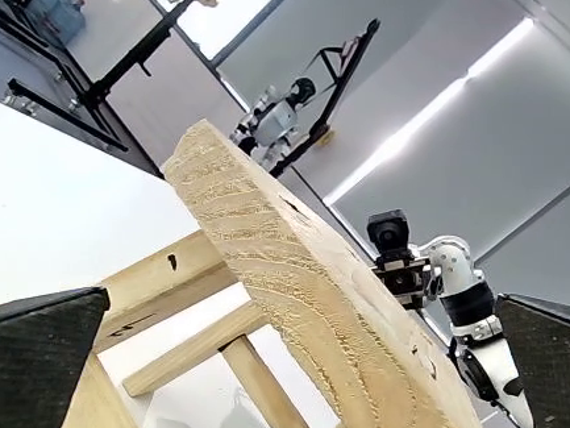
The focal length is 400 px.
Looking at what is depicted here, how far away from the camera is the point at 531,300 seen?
84 mm

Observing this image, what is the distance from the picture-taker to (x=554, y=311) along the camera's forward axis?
73 mm

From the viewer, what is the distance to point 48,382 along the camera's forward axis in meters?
0.076

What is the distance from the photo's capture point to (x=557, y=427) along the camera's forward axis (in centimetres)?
6.8
